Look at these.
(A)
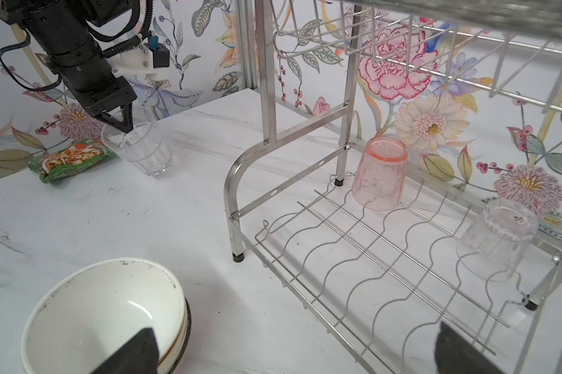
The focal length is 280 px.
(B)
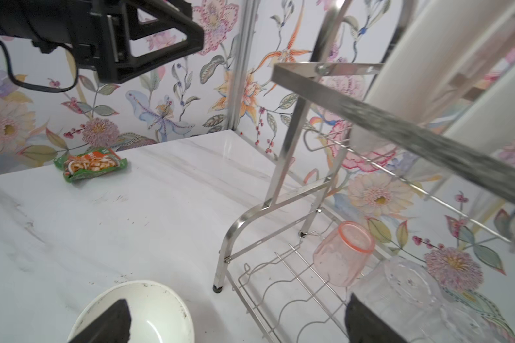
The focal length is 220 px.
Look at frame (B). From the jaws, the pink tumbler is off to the right as seen in the photo.
